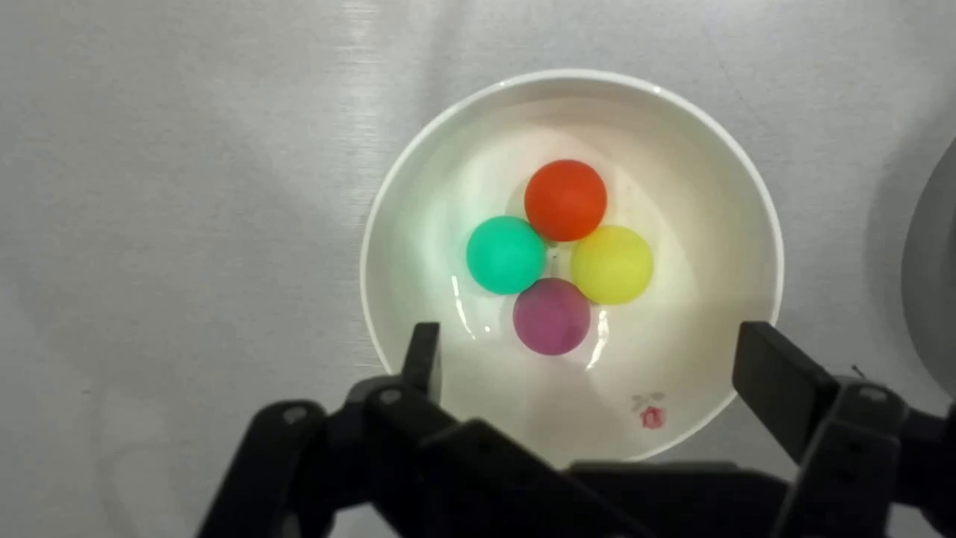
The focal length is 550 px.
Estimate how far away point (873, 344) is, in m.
0.306
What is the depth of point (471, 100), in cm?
21.5
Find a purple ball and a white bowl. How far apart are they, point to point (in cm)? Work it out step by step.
Purple ball: at (550, 317), depth ≈ 26.9 cm
White bowl: at (694, 359), depth ≈ 25.0 cm
Gap across the image ≈ 6.6 cm
Depth gap = 26.9 - 25.0 = 1.9 cm
Straight-line distance = √(gap across the image² + depth gap²) = √(6.6² + 1.9²) = 6.9 cm
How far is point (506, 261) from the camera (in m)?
0.258
